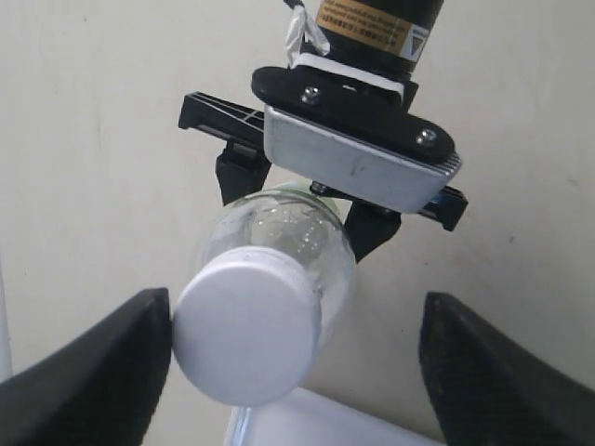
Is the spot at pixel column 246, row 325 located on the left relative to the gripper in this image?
Yep
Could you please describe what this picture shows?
A clear container with a round white end lies on a pale surface beside a black and silver mechanical device, with two dark, blurry gripper fingertips in the foreground.
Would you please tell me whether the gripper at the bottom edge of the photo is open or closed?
The gripper is open.
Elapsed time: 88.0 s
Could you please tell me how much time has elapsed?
88.0 s
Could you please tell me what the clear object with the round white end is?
A clear container with a white lid
